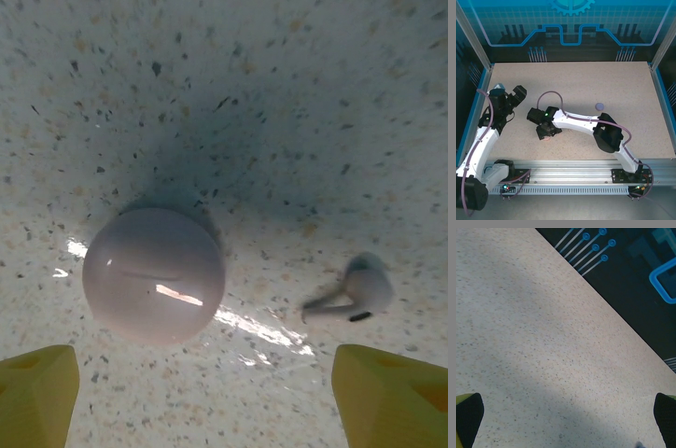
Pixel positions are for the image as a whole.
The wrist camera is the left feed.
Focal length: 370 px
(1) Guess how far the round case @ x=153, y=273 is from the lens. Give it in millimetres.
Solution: About 118 millimetres from the camera.
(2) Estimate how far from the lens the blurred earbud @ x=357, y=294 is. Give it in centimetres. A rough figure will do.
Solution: Its depth is about 13 centimetres.
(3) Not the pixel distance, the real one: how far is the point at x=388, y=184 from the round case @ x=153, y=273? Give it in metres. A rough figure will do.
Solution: It comes to 0.09 metres.
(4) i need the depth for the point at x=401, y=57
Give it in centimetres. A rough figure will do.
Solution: The camera is 12 centimetres from the point at x=401, y=57.
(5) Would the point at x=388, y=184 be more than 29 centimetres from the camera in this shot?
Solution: no
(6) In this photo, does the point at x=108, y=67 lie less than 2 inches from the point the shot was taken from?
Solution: no
